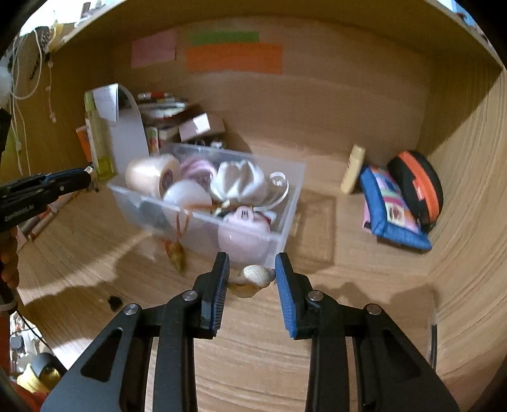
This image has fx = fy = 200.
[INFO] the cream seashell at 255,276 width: 0.02 m
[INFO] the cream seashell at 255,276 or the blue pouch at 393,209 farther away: the blue pouch
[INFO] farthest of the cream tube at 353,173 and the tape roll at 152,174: the cream tube
